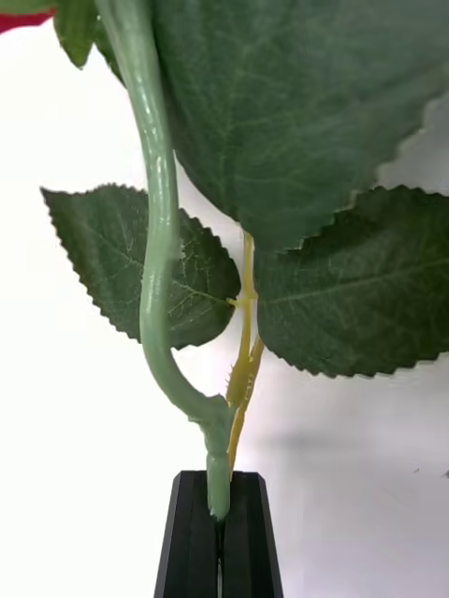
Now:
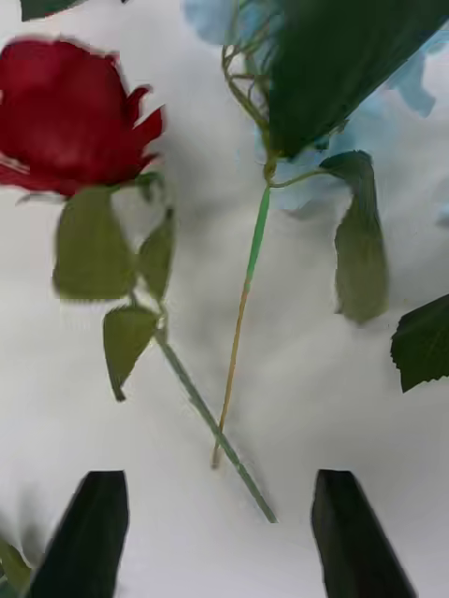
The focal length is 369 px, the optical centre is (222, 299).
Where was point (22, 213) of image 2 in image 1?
out of view
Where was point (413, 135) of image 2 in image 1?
out of view
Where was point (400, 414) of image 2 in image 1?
out of view
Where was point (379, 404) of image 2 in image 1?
out of view
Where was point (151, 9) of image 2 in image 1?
out of view
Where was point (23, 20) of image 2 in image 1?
out of view
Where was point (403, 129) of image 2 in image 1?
out of view
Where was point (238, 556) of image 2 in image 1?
out of view
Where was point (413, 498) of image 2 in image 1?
out of view
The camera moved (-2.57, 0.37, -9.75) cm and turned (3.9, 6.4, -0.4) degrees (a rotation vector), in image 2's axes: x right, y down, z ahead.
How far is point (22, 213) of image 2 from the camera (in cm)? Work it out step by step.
In image 1: out of view, so can't triangulate
Depth ~ 24.8 cm
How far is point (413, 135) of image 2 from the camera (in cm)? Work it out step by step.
In image 1: out of view, so can't triangulate
Depth ~ 22.8 cm
